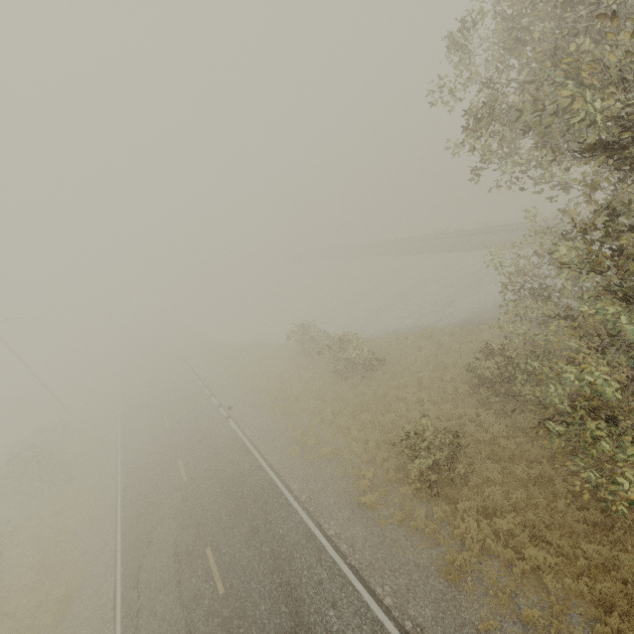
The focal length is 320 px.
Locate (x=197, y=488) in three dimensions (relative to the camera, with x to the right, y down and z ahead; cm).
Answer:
(-616, 881, 1638)

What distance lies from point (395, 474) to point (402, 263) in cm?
3045

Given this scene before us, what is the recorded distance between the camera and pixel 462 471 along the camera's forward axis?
35.5 ft

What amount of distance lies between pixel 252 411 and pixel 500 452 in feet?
48.3

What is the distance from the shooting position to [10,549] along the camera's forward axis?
18.7 meters

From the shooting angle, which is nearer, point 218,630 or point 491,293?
point 218,630

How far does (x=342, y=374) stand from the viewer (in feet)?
67.6

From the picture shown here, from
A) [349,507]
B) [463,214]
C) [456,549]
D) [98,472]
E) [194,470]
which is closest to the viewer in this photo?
[456,549]

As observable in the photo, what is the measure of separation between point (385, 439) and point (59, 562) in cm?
1705

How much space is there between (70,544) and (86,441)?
1186 centimetres

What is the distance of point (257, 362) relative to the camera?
28535 mm

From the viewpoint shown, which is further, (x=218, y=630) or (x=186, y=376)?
(x=186, y=376)

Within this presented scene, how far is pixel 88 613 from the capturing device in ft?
41.9

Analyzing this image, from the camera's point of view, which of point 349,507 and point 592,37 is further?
point 349,507

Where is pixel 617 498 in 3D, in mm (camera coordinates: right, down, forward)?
(7467, 4498, 7902)

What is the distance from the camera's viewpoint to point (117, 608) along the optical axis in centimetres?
1228

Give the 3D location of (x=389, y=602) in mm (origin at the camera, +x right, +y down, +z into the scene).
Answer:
(2090, 8275, 9226)

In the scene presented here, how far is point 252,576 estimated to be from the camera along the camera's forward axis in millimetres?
11188

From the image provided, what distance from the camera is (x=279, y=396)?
69.7ft

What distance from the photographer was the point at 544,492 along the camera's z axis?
34.1 feet

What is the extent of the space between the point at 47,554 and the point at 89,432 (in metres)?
13.5

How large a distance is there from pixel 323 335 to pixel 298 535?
45.1 feet

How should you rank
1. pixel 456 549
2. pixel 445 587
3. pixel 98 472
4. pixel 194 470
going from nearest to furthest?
pixel 445 587, pixel 456 549, pixel 194 470, pixel 98 472
